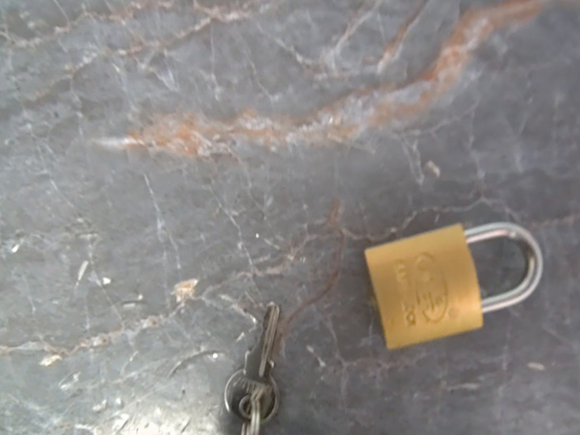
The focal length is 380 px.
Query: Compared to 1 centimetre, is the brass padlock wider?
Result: Yes.
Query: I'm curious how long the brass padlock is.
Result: Approx. 4.2 centimetres.
